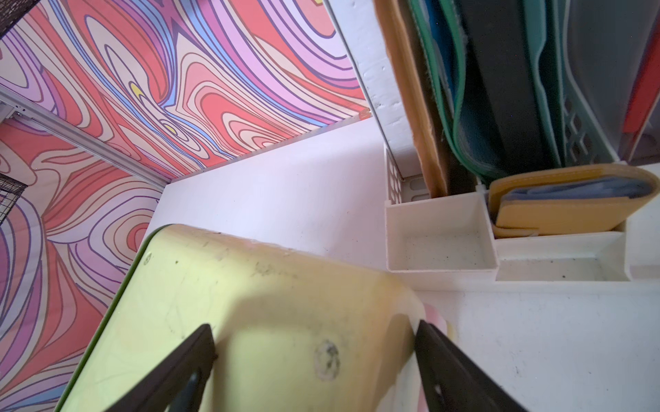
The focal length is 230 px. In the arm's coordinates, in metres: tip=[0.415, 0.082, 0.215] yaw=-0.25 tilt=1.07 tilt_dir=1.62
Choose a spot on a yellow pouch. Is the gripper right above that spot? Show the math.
Yellow pouch: at (521, 218)
Spot straight below the gripper: (320, 337)
Gap right in the image ≈ 0.111 m
Gap up in the image ≈ 0.078 m
Image right, in the arm's axes = (cos(yaw), sin(yaw)) = (cos(-0.25), sin(-0.25)) = (0.969, -0.247)
Image up, in the arm's axes = (-sin(yaw), cos(yaw)) = (0.247, 0.969)
Move = gap right × image right + gap up × image up = 0.111 × (0.969, -0.247) + 0.078 × (0.247, 0.969) = (0.127, 0.048) m
New position = tip + move = (0.415, 0.082) + (0.127, 0.048) = (0.542, 0.130) m
Distance to move = √(0.127² + 0.048²) = 0.136 m
Lined up (within 0.02 m)? 0.136 ≥ 0.02, so no
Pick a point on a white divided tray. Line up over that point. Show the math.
White divided tray: at (562, 261)
Spot straight below the gripper: (320, 337)
Gap right in the image ≈ 0.148 m
Gap up in the image ≈ 0.064 m
Image right, in the arm's axes = (cos(yaw), sin(yaw)) = (cos(-0.25), sin(-0.25)) = (0.969, -0.247)
Image up, in the arm's axes = (-sin(yaw), cos(yaw)) = (0.247, 0.969)
Move = gap right × image right + gap up × image up = 0.148 × (0.969, -0.247) + 0.064 × (0.247, 0.969) = (0.159, 0.025) m
New position = tip + move = (0.415, 0.082) + (0.159, 0.025) = (0.574, 0.107) m
Distance to move = √(0.159² + 0.025²) = 0.161 m
Lined up before moving (within 0.02 m)? 0.161 ≥ 0.02, so no
